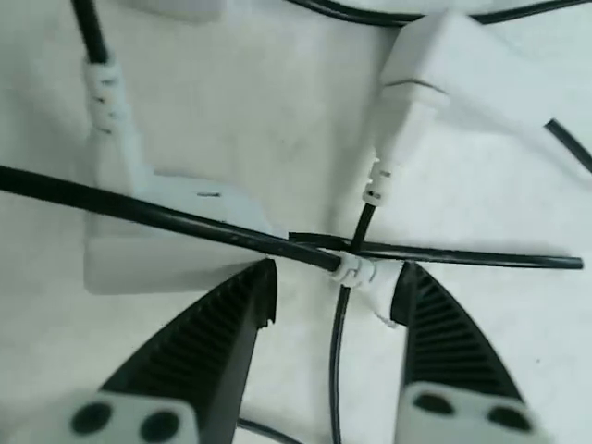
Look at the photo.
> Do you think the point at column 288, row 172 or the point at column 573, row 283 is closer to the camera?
The point at column 288, row 172
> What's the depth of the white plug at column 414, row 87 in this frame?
~12.6cm
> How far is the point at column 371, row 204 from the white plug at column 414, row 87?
~3.8cm
